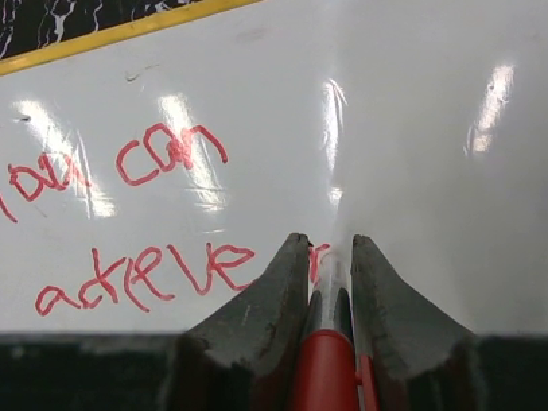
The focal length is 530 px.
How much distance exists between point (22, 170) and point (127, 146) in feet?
0.169

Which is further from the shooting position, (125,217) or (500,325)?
(125,217)

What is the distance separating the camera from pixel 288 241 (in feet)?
0.454

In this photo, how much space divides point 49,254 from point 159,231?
5.6 cm

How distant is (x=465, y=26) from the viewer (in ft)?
0.589

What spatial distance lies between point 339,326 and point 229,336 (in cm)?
3.0

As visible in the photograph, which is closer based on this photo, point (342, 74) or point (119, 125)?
point (342, 74)

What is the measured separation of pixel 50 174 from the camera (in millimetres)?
238

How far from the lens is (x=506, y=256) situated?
20.2 cm

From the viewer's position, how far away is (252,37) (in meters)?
0.198

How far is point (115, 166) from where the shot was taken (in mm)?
230

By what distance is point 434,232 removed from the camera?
20.5 cm

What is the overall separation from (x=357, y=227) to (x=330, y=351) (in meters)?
0.124

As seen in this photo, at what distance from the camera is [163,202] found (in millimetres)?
230

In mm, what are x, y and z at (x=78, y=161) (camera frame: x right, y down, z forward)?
(-82, -19, 233)

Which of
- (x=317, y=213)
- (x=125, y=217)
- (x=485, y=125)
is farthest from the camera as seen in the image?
(x=125, y=217)

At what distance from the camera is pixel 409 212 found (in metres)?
0.205

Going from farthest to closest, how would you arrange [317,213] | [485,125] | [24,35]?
[24,35], [317,213], [485,125]

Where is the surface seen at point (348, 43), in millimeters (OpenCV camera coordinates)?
(27, -60, 191)

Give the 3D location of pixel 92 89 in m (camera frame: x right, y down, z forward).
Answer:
(-0.073, -0.047, 0.220)

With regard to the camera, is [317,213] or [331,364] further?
[317,213]

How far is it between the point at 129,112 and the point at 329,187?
0.086 m

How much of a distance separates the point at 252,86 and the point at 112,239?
95mm
